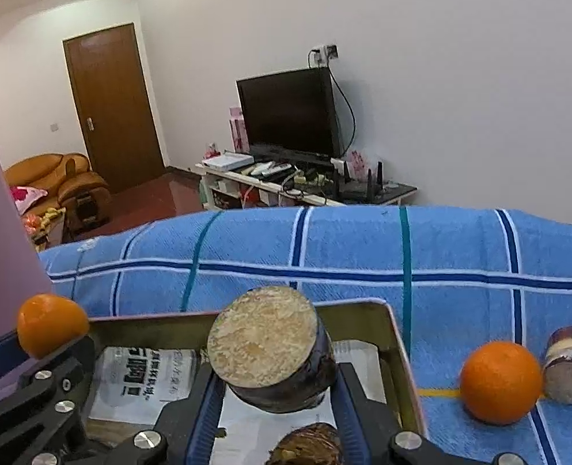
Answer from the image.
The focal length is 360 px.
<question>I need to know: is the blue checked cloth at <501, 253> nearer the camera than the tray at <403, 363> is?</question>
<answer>Nope.</answer>
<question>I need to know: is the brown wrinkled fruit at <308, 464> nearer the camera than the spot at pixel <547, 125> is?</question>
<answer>Yep.</answer>
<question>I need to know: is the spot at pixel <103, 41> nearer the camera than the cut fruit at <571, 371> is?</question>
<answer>Nope.</answer>
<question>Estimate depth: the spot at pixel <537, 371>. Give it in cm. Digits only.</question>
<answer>14.1</answer>
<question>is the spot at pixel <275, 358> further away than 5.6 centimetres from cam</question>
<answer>Yep.</answer>
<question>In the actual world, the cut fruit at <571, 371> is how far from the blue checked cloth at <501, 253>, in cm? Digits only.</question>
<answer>9.7</answer>
